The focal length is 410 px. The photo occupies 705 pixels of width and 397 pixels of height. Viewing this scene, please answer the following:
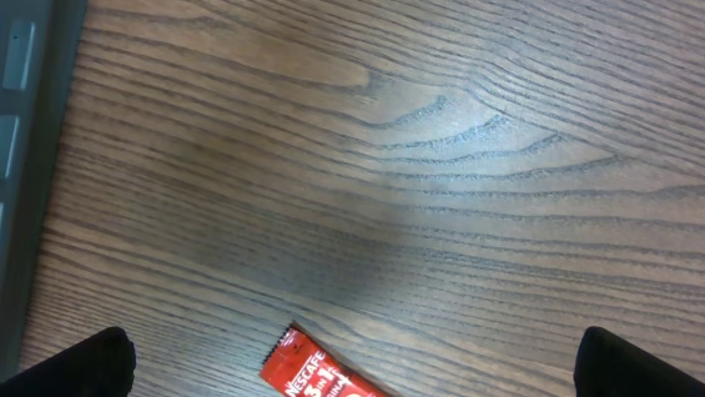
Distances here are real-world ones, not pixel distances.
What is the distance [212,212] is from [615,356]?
7.20 inches

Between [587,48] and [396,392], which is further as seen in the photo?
[396,392]

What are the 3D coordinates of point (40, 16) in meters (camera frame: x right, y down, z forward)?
(-0.126, -0.073, 0.162)

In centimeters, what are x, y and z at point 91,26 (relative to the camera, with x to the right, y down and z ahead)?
(-12.8, -8.4, 19.6)

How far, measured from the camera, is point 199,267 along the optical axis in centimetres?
21.5

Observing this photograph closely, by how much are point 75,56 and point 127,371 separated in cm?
17.6

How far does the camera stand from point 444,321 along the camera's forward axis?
8.69 inches

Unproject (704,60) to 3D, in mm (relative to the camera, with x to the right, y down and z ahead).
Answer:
(173, -68, 201)

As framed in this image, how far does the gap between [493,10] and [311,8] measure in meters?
0.088

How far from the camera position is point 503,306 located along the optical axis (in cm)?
22.0

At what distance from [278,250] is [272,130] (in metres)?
0.062

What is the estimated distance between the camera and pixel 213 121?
8.01 inches

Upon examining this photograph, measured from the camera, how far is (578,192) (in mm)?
211

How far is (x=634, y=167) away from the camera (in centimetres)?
20.9

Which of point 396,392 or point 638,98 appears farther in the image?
point 396,392

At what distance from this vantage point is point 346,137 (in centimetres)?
20.6

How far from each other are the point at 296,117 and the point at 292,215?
0.163 ft

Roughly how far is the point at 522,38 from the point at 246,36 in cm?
13.4

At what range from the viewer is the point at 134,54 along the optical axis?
19.8 centimetres

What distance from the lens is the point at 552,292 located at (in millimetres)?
219
